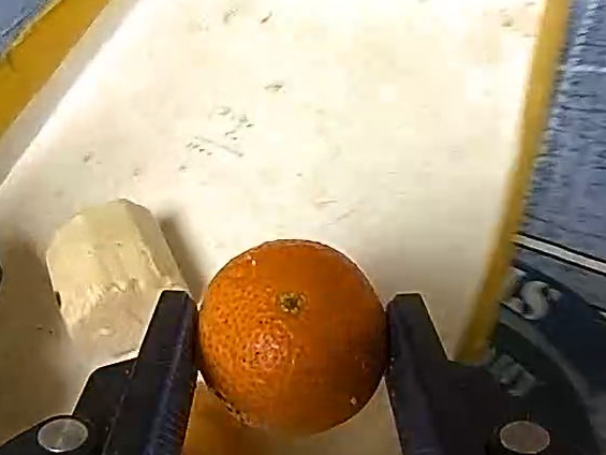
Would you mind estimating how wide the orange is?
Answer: 0.03 m
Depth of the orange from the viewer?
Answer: 0.10 m
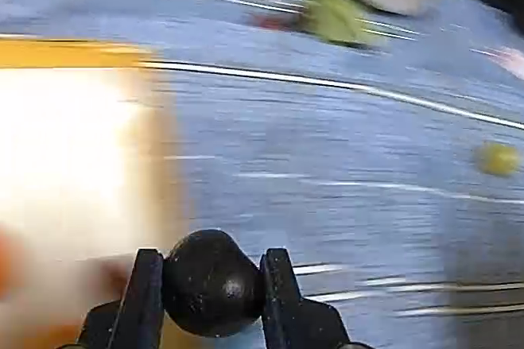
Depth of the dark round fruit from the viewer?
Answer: 0.11 m
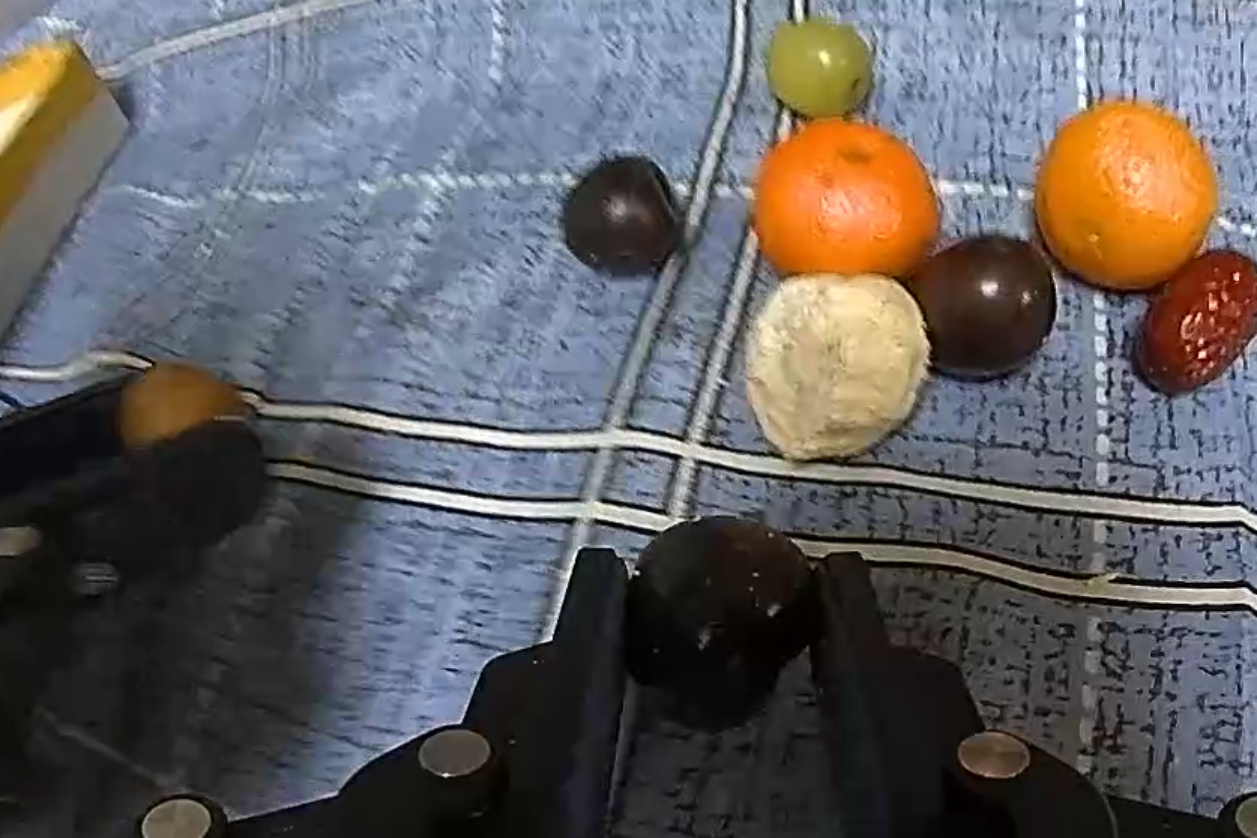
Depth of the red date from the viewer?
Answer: 0.14 m
